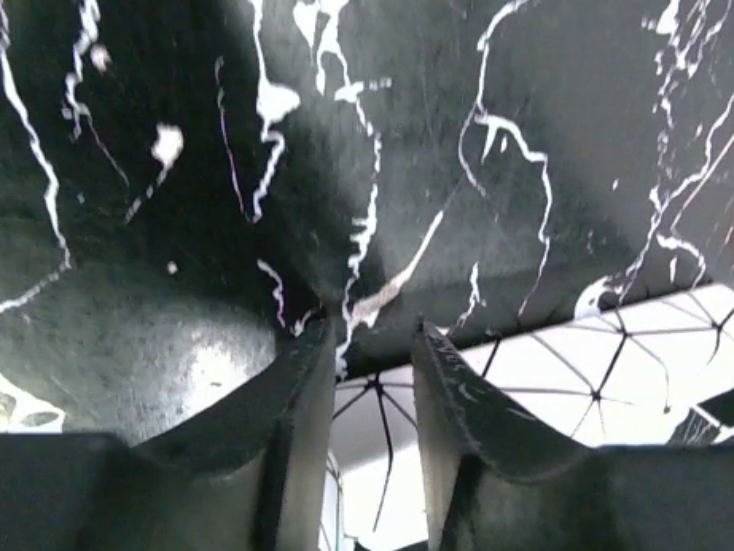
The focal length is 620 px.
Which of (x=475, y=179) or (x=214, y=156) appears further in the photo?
(x=475, y=179)

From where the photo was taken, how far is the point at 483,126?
0.138 m

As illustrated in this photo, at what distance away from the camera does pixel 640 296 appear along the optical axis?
205mm

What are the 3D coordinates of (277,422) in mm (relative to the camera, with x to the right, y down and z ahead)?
(-12, 20, 86)

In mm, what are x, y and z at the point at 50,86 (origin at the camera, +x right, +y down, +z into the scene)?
(-50, -30, 97)

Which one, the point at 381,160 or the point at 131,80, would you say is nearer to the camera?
the point at 131,80

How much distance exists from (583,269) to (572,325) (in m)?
0.018

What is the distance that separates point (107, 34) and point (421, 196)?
7.2 cm

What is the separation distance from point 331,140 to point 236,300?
0.040 metres

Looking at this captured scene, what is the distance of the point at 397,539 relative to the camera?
0.485 ft

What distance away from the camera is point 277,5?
105 millimetres

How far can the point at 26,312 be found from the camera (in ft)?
0.384

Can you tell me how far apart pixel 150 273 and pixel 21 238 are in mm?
24

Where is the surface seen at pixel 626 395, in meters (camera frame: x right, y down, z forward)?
(0.074, 0.034, 0.176)

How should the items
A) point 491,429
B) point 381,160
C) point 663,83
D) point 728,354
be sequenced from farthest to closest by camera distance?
1. point 728,354
2. point 663,83
3. point 381,160
4. point 491,429

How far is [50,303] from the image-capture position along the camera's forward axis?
0.118 metres

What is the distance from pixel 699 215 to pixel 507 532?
17.5cm

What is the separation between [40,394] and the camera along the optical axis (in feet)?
0.420

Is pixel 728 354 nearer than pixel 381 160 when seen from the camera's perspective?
No

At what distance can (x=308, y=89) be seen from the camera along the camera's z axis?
0.380 ft

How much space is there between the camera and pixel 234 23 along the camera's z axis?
10.4 centimetres

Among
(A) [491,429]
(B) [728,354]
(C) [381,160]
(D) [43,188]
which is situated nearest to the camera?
(A) [491,429]

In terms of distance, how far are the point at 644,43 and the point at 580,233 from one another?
0.052 m
